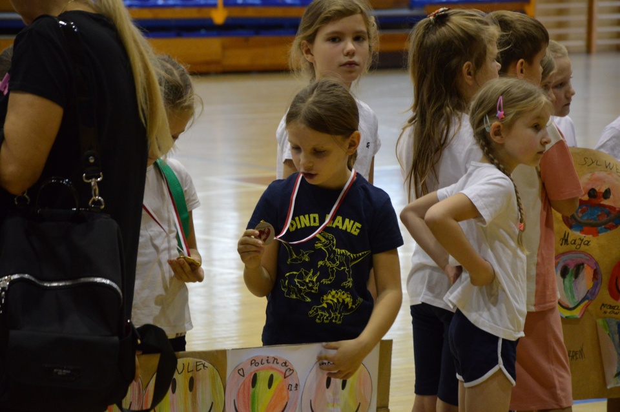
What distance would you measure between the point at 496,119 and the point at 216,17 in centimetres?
3165

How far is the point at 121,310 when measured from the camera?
9.52 feet

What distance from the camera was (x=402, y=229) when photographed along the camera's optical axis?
1083cm

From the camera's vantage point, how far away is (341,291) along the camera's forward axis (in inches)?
157

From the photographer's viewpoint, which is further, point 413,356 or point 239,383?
point 413,356

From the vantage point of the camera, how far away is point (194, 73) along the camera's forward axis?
35875 millimetres

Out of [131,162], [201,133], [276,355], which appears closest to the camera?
[131,162]

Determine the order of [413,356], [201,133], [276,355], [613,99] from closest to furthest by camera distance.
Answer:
[276,355]
[413,356]
[201,133]
[613,99]

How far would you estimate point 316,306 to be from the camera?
13.0 ft

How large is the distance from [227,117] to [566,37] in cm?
2354

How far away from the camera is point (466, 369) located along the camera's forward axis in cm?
400

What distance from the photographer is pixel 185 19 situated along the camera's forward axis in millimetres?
35062

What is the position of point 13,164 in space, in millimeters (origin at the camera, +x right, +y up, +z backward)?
(-517, 71, -2766)

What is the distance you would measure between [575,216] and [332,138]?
50.4 inches

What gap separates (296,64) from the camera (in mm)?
6016

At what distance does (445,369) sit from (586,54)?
40928 mm

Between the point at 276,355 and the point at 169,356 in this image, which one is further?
the point at 276,355

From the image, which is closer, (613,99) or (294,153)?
(294,153)

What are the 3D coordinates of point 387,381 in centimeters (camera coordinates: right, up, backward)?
(20, -45, -404)

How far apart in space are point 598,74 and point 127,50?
2994 cm

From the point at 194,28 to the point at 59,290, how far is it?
33324 millimetres

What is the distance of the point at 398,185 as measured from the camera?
44.1 feet

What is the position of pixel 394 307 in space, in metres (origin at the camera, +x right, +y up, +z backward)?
(0.21, -0.25, -3.98)
